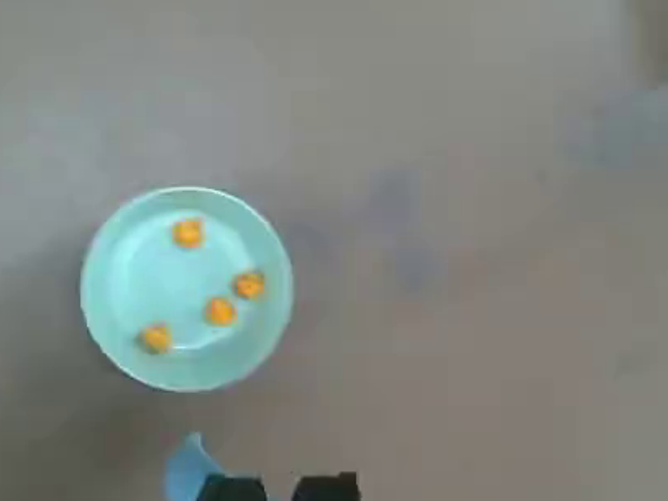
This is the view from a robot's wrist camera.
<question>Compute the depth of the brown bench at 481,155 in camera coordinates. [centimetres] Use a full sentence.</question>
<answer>Seen from the camera, the brown bench at 481,155 lies at a depth of 47.8 cm.</answer>
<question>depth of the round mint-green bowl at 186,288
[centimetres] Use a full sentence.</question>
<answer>The z-distance from the camera to the round mint-green bowl at 186,288 is 40.8 cm.</answer>
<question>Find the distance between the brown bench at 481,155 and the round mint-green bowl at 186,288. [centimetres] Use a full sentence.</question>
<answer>The distance of the brown bench at 481,155 from the round mint-green bowl at 186,288 is about 23.5 cm.</answer>
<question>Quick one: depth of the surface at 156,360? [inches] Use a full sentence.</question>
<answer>The camera is separated from the surface at 156,360 by 15.3 in.</answer>
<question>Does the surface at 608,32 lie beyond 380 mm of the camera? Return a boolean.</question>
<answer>true</answer>
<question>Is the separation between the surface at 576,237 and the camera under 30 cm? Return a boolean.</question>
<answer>false</answer>
